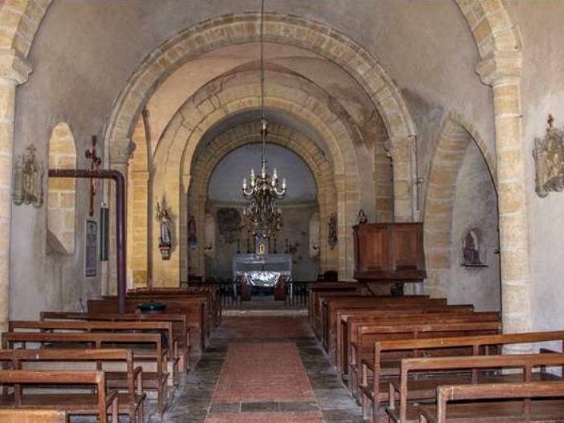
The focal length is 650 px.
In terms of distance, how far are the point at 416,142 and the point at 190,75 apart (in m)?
6.18

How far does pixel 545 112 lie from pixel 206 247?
1802cm

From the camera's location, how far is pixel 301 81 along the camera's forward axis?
17.5 meters

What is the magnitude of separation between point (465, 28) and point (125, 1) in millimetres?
4913

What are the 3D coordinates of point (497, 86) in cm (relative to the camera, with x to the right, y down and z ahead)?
(238, -138, 728)

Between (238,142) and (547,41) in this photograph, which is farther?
(238,142)

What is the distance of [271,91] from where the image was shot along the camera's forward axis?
17810 mm

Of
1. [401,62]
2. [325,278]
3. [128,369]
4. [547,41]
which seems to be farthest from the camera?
[325,278]

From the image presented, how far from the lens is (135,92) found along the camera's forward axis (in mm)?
11728

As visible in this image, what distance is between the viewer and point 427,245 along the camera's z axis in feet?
36.6

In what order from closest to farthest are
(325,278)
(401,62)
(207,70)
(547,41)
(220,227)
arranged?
1. (547,41)
2. (401,62)
3. (207,70)
4. (325,278)
5. (220,227)

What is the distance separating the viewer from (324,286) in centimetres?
1373

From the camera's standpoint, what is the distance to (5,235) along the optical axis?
6526mm

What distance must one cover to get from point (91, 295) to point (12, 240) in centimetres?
357

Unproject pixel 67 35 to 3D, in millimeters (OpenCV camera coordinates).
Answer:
(-2808, -2302, 8506)

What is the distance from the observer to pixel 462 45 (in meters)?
8.56

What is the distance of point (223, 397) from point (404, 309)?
2.97m

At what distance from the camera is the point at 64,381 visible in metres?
4.07

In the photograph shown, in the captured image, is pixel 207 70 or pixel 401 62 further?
pixel 207 70

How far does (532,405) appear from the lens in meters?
4.78

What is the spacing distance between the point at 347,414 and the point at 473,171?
6.07 m

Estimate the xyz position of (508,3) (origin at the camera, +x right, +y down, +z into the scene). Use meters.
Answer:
(2.42, -2.22, 7.02)
